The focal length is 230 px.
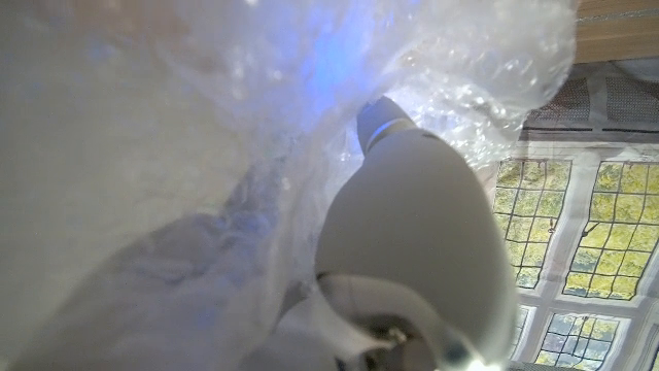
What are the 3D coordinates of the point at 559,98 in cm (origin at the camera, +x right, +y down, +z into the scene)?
(54.5, -21.2, 55.2)

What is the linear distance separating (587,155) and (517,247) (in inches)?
10.16

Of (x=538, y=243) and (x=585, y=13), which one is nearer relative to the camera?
(x=585, y=13)

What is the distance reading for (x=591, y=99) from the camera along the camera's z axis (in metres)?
0.542

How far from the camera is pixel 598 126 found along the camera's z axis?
54.2 centimetres

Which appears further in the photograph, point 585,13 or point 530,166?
point 530,166

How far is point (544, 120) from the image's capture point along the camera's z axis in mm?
555

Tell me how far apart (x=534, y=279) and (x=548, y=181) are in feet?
0.867

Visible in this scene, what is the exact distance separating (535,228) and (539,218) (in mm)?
24

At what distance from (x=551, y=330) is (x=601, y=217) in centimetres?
33.6

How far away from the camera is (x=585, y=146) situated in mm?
548

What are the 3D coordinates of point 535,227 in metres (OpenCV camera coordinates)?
(0.530, 0.082, 0.600)

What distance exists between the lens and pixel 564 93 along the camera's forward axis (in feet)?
1.814

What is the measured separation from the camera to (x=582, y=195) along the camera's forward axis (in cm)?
56.6

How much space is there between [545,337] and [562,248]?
27.7cm

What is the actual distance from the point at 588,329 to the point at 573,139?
0.513 m

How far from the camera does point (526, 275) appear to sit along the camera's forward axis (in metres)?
0.642

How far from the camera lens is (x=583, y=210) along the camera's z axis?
1.878ft

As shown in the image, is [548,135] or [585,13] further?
[548,135]

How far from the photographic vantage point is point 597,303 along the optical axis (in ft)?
2.064

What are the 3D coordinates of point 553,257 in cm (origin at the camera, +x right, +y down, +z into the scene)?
(59.1, 15.8, 61.6)
